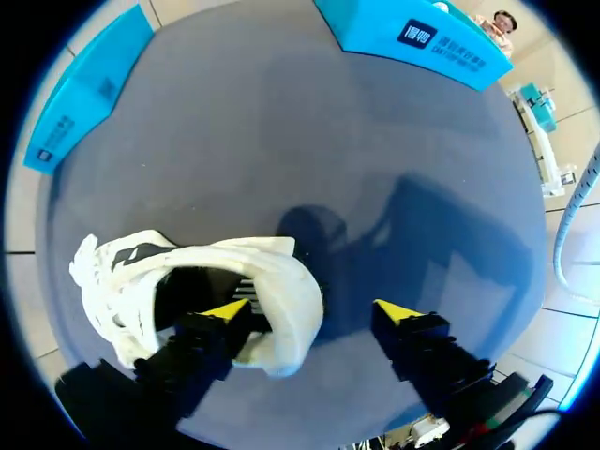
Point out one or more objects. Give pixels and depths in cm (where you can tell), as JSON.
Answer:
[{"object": "white laced sneaker", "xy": [280, 280]}, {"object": "dark table", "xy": [309, 141], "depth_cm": 19.1}]

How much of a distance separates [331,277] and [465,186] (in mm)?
232

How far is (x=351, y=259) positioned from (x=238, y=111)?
20.5cm

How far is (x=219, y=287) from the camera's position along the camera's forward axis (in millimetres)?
171

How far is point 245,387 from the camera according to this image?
17.0cm

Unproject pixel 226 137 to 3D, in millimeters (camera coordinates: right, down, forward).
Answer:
(-93, -100, 180)

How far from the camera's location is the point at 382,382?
19.1 centimetres

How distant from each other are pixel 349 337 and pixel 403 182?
0.595 ft

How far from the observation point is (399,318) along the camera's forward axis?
0.273 feet

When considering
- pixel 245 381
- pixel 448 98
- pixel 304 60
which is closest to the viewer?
pixel 245 381

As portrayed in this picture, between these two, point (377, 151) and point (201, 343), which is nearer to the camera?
point (201, 343)

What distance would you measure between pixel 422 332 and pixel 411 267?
0.148m

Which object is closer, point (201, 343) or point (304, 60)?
point (201, 343)

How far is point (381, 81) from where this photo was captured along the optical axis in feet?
0.683

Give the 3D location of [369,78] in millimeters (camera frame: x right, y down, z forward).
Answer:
(79, -212, 206)

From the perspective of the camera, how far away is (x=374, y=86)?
0.206 meters

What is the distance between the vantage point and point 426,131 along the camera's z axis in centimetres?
21.2

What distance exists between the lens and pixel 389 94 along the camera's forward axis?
0.208 meters
